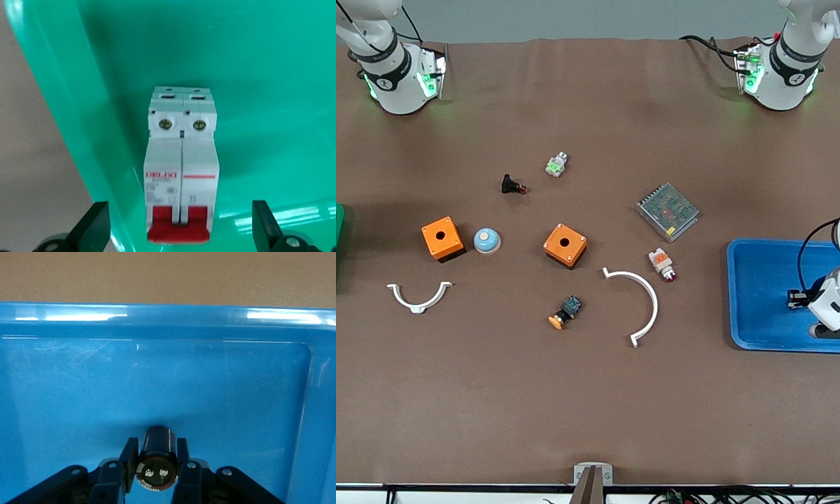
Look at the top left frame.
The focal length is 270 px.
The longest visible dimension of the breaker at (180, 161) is 9.1cm.
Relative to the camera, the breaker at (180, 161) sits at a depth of 13.6cm.
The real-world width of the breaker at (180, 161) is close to 3.7cm.
